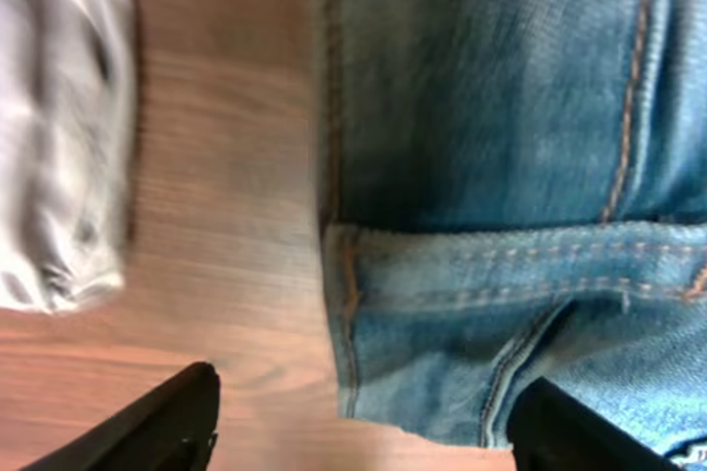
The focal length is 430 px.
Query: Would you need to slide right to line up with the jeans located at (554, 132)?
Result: yes
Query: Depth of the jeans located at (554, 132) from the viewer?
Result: 6.9 inches
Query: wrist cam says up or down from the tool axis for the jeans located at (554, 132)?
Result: up
